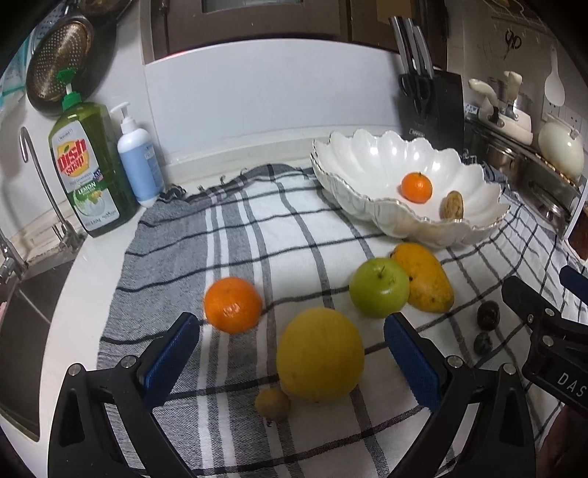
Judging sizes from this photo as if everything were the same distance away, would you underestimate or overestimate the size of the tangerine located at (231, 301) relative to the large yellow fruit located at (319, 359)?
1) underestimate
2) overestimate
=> 1
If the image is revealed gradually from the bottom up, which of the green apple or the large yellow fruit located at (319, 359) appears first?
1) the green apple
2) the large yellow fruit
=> 2
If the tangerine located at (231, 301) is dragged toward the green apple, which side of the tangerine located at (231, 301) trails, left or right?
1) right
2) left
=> 2
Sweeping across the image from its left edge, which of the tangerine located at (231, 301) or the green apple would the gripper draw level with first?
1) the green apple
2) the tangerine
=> 2
